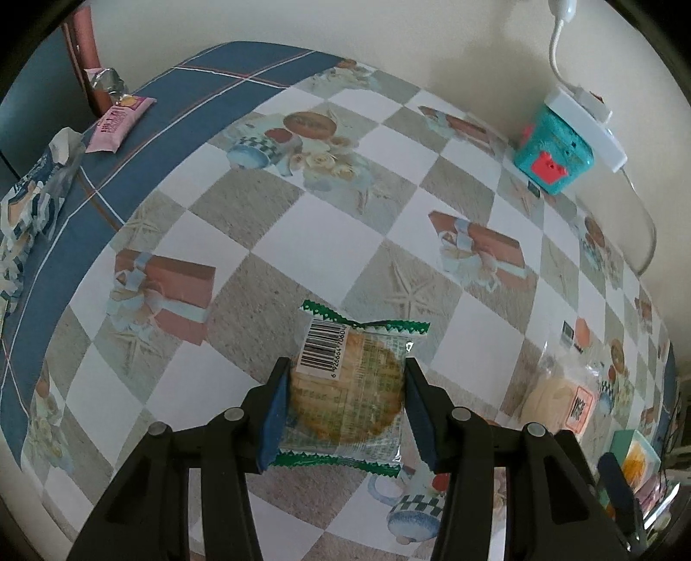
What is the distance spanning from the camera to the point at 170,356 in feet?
0.435

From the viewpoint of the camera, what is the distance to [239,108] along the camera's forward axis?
209 mm

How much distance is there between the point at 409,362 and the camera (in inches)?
4.29

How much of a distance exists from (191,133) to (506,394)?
0.352 meters

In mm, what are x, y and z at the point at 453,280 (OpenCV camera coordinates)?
(77, -11, 175)

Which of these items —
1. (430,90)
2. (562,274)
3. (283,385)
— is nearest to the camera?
(283,385)

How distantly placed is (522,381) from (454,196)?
0.526ft

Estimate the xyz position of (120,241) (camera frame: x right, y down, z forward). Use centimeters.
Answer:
(-17.4, -4.3, 14.9)

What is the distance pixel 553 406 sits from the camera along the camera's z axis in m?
0.118

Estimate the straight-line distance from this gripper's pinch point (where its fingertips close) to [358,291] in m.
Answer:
0.051

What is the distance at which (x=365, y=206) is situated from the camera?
0.184m

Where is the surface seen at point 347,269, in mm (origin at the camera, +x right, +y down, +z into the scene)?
(2, -17, 166)

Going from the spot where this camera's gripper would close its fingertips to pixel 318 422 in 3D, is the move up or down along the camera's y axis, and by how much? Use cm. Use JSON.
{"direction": "down", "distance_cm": 1.8}

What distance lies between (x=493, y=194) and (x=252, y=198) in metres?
0.215

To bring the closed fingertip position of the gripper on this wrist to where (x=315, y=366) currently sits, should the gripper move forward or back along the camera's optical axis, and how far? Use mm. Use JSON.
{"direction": "back", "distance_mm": 24}

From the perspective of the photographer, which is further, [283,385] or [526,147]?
[526,147]

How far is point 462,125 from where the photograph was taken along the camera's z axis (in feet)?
0.819

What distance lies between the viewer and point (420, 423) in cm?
8.1

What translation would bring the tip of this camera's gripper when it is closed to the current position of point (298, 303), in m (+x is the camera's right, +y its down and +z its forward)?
(-0.027, -0.031, 0.025)

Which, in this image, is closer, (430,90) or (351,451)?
(351,451)

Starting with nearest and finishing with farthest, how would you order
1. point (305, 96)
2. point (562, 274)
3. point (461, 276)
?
point (461, 276) → point (562, 274) → point (305, 96)

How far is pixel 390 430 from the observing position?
100 mm

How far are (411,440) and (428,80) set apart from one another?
1.334ft

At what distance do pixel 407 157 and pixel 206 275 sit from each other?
0.191 metres

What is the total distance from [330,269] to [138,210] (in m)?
0.167

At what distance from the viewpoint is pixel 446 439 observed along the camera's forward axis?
67mm

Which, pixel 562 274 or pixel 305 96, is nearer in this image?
pixel 562 274
